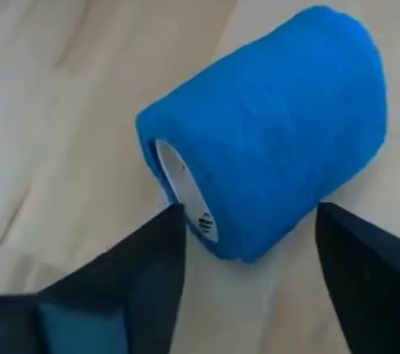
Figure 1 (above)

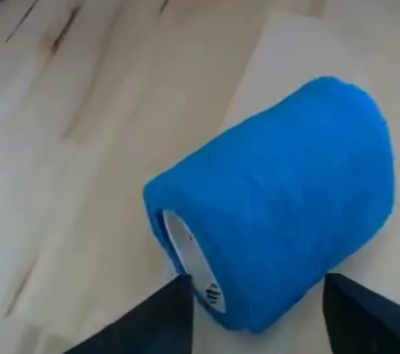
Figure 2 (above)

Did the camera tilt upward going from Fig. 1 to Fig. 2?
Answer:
yes
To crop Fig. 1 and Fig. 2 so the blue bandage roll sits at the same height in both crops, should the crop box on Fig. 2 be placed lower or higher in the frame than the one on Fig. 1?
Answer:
lower
